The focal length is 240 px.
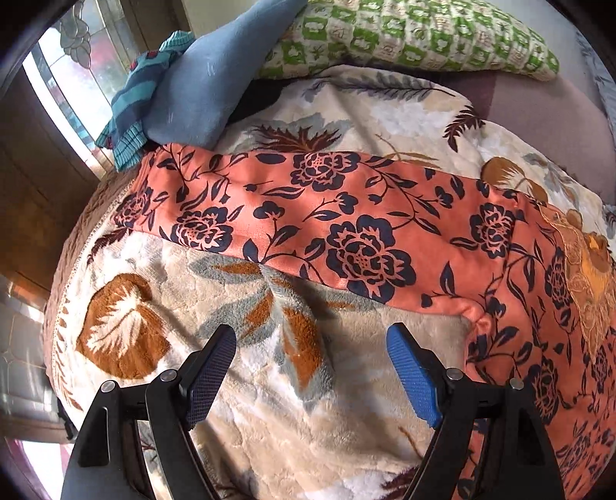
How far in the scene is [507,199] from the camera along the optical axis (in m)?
0.224

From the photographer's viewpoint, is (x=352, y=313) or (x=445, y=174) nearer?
(x=352, y=313)

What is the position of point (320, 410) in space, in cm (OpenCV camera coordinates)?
(0.7, 10.1, 14.3)

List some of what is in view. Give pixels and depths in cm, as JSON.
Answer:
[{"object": "blanket", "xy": [270, 385], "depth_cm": 15.5}]

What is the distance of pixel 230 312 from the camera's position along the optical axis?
0.186m

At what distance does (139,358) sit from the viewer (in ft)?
0.552

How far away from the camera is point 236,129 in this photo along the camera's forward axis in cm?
28.4

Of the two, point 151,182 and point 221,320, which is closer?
point 221,320

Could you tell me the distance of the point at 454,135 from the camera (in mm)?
281

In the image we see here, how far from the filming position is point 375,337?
17.9 cm

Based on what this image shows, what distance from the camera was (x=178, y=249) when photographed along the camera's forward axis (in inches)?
8.64

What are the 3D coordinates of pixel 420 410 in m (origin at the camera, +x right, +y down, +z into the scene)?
(0.041, 0.054, 0.069)

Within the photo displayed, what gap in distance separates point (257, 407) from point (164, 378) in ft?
0.333

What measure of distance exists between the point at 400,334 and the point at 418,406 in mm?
38

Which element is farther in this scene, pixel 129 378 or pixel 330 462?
pixel 129 378

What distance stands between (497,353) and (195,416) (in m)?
0.221

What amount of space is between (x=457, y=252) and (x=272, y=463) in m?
0.241

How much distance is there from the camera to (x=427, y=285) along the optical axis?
0.628 feet
